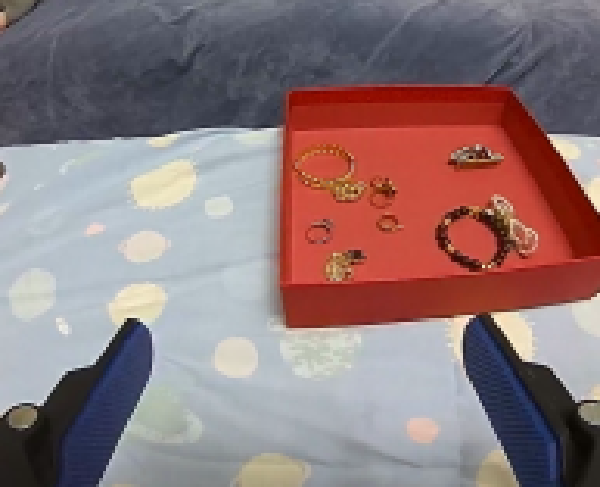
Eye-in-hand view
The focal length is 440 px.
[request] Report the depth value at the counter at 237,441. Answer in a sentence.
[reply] From where the picture was taken, the counter at 237,441 is about 24.3 cm away.
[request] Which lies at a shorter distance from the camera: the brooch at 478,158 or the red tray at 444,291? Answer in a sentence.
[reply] Between the brooch at 478,158 and the red tray at 444,291, the one that comes first in depth is the red tray.
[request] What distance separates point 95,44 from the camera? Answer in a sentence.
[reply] In this image, the depth of point 95,44 is roughly 78.7 cm.
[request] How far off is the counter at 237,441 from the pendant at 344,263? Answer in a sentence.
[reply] The distance of the pendant at 344,263 from the counter at 237,441 is about 15.3 cm.
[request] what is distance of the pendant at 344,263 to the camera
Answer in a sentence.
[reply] Relative to the camera, the pendant at 344,263 sits at a depth of 33.1 cm.
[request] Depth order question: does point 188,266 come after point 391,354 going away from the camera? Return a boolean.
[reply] True
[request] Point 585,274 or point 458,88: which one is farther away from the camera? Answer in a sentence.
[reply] In terms of distance to the camera, between point 585,274 and point 458,88 the larger belongs to point 458,88.
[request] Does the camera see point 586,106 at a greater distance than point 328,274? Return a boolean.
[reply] True
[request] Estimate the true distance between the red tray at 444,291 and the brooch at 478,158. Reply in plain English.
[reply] Straight-line distance, the red tray at 444,291 to the brooch at 478,158: 18.6 cm.
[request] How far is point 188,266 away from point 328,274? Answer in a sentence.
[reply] A string stretched from point 188,266 to point 328,274 would measure 10.7 cm.
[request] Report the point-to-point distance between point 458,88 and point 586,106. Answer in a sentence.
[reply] Taking depth into account, point 458,88 and point 586,106 are 60.0 cm apart.
